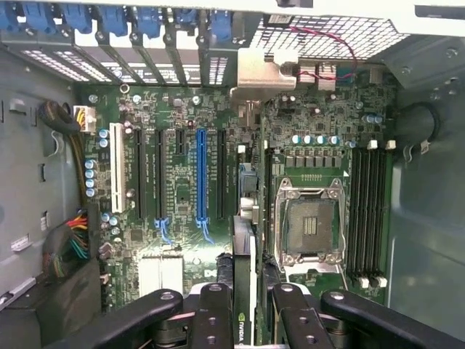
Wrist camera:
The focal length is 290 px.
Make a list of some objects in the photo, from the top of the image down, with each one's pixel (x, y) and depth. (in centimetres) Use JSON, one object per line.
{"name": "blue plastic clip", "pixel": [183, 16], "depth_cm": 16.7}
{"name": "blue plastic clip", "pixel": [78, 17], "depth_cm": 15.9}
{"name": "blue plastic clip", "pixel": [39, 17], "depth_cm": 15.6}
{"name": "blue plastic clip", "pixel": [113, 17], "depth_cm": 15.9}
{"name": "blue plastic clip", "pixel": [220, 20], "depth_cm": 16.3}
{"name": "blue plastic clip", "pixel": [148, 22], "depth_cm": 16.3}
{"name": "black cable bundle", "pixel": [51, 113], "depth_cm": 21.7}
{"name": "white expansion slot", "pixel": [116, 129], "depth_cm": 26.9}
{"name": "black memory slot", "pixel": [221, 142], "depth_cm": 28.4}
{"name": "black memory slot", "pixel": [180, 142], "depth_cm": 28.1}
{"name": "black memory slot", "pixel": [139, 147], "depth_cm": 27.7}
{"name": "green motherboard", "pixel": [185, 151], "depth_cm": 28.8}
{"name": "black memory slot", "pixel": [160, 153], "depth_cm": 28.1}
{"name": "black memory slot", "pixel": [269, 193], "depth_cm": 29.6}
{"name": "blue expansion slot", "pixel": [202, 219], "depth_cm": 29.1}

